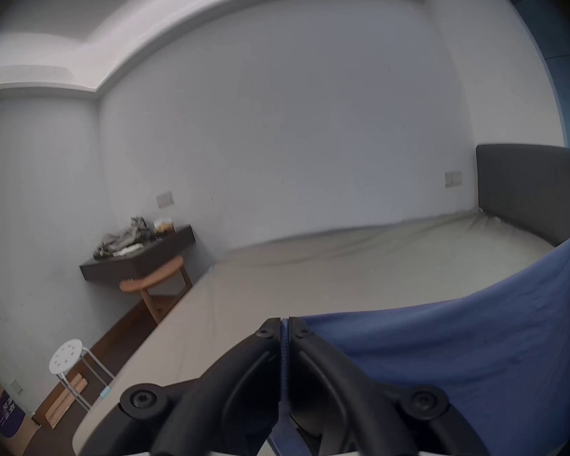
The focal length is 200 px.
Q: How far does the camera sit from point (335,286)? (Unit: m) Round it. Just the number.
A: 0.73
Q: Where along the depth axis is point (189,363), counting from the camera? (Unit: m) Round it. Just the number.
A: 0.46
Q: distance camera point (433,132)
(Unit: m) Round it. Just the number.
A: 1.00
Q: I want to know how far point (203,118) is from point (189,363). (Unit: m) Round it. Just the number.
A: 1.42
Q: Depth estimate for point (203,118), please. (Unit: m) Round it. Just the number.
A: 1.18
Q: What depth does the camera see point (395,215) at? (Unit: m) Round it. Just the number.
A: 1.21
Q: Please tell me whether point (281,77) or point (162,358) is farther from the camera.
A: point (281,77)
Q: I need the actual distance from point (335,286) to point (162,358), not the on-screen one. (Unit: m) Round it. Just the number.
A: 0.69
